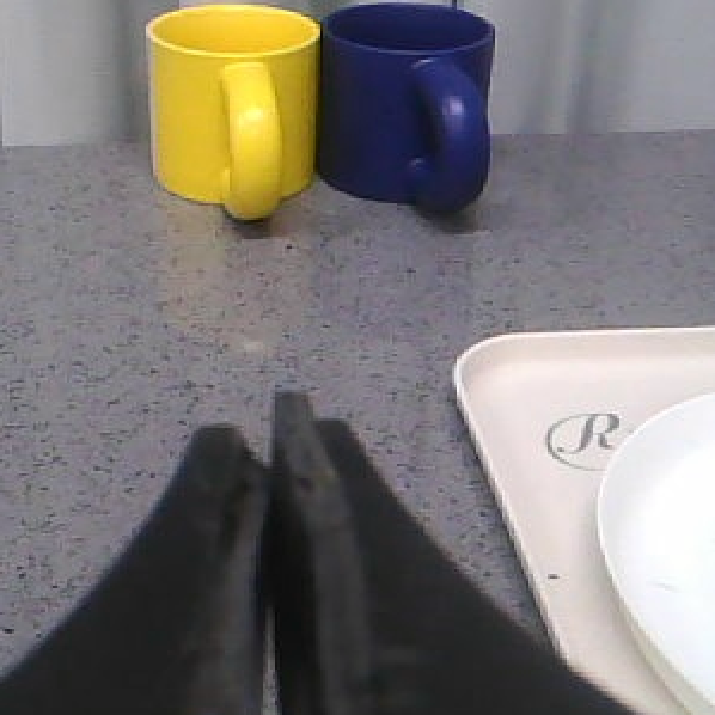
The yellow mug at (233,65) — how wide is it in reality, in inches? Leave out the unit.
3.3

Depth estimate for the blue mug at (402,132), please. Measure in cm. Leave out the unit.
58.4

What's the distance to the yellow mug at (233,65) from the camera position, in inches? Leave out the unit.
22.2

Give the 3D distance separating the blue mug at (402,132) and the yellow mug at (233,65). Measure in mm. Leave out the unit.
92

